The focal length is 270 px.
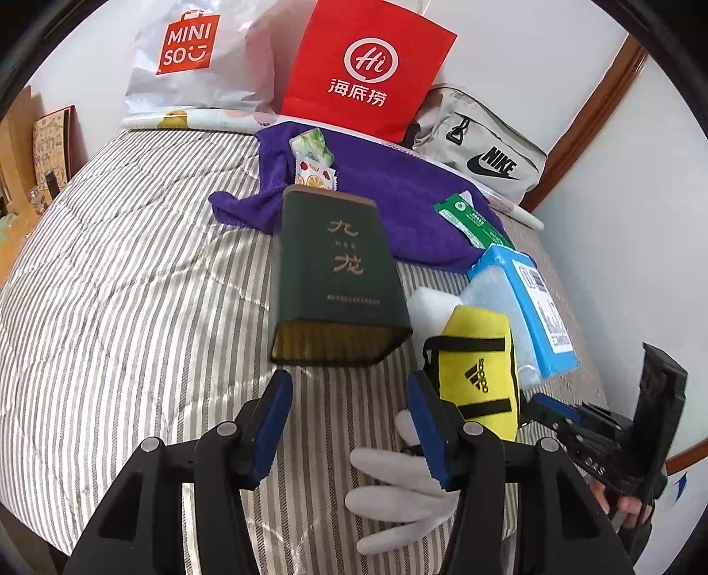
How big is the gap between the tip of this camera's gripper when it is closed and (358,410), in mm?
63

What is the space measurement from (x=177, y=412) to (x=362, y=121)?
0.481 meters

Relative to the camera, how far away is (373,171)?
0.364m

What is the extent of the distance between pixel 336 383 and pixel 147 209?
24.3 cm

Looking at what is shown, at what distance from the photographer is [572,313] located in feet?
1.375

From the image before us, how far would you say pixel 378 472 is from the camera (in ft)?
0.490

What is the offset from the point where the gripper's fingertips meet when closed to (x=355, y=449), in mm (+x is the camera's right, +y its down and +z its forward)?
(4, 59, 30)

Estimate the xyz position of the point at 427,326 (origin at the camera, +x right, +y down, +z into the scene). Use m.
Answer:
(0.061, 0.016, 0.209)

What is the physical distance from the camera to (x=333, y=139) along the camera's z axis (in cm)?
33.6

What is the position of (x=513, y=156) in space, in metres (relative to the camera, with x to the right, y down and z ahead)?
(0.344, -0.313, 0.431)

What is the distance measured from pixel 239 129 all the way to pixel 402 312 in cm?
35.7

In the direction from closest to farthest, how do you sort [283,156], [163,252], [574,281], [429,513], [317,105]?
[429,513] → [163,252] → [283,156] → [317,105] → [574,281]

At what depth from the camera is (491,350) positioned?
180 mm

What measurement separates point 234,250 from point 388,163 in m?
0.281

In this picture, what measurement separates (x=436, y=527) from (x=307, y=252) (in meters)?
0.206

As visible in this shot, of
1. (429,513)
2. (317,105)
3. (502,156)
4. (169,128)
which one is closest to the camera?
(429,513)

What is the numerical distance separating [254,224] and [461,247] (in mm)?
215

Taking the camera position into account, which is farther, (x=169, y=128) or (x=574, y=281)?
(x=574, y=281)

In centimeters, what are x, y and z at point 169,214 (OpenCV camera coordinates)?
(-17.3, -8.8, 20.9)

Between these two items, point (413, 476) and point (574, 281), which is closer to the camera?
point (413, 476)

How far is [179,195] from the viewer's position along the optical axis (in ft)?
0.739

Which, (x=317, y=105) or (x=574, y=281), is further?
(x=574, y=281)

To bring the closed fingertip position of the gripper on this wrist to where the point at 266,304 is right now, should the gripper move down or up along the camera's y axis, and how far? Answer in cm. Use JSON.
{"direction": "up", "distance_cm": 3.6}

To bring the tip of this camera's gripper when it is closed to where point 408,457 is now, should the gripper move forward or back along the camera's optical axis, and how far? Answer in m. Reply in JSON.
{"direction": "forward", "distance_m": 0.020}

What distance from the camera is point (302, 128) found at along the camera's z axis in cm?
31.8

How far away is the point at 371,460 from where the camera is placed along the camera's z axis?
0.152 metres

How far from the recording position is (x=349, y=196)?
0.204m
